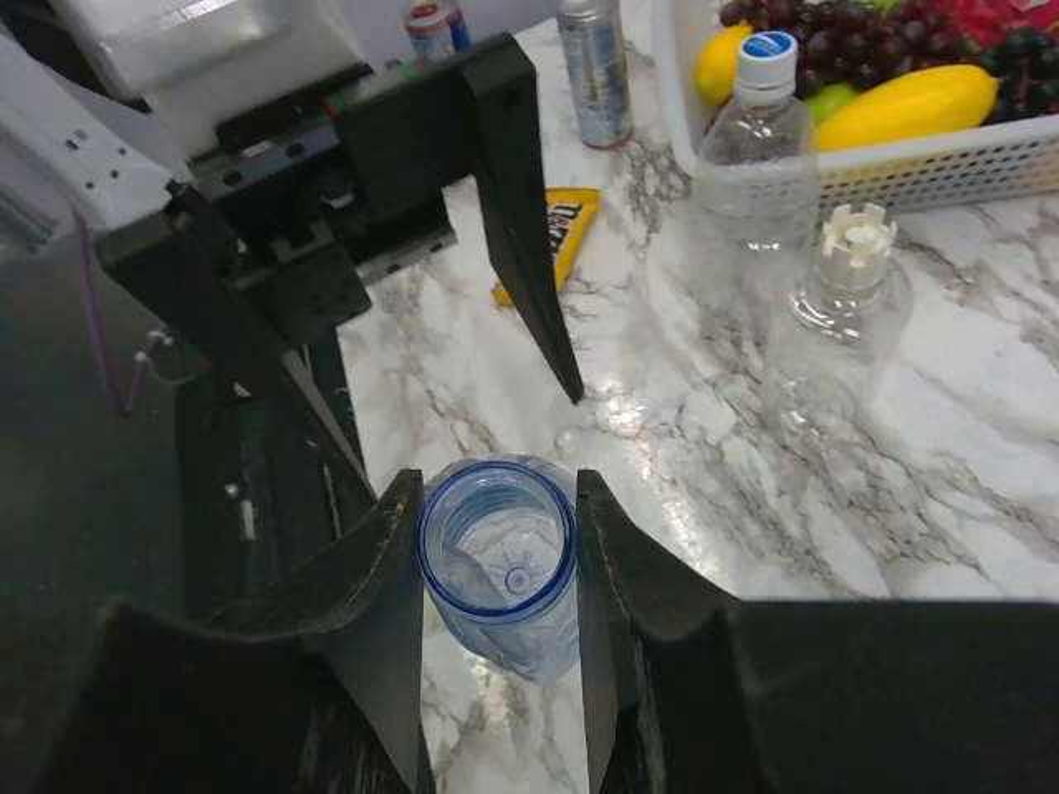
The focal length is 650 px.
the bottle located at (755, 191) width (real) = 2.9 in.
